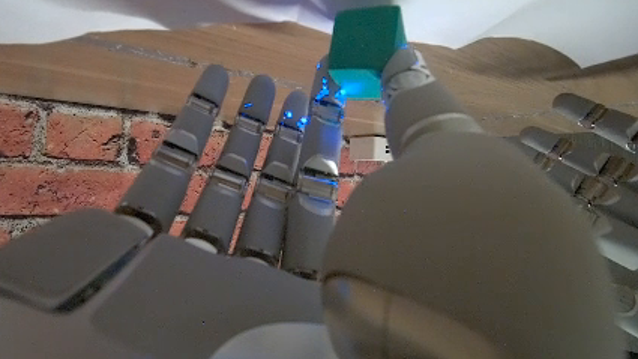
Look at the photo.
[request] How much more distant than the small teal-blue cube block seen at (367, 47) is point (614, 224)? [cm]
[reply] 9
[request] How much more distant than point (392, 41) is point (297, 86)? [cm]
[reply] 17
[request] How much more distant than point (472, 53) is point (65, 132)? [cm]
[reply] 18
[request] Please give distance of point (556, 173) from the small teal-blue cube block seen at (367, 47). [cm]
[reply] 18
[request] what is distance of point (556, 173) to the camera
[cm]
[reply] 24
